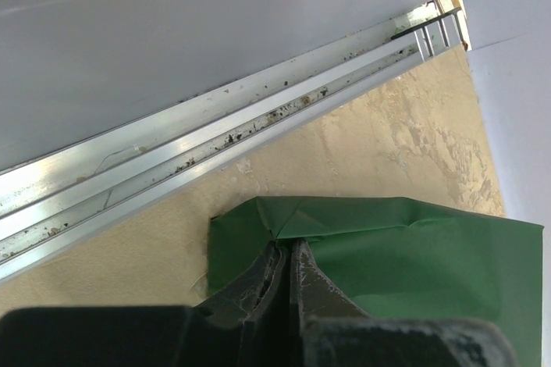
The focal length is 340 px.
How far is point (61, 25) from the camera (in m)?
0.19
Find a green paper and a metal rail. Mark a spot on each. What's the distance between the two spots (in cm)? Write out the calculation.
Green paper: at (439, 250), depth ≈ 19.6 cm
Metal rail: at (205, 149), depth ≈ 22.0 cm
Gap in the image plane ≈ 15.6 cm
Depth gap = 22.0 - 19.6 = 2.4 cm
Straight-line distance = sqrt(gap in the image plane^2 + depth gap^2) = sqrt(15.6^2 + 2.4^2) = 15.8 cm
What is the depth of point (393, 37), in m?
0.33
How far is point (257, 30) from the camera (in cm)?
26.0
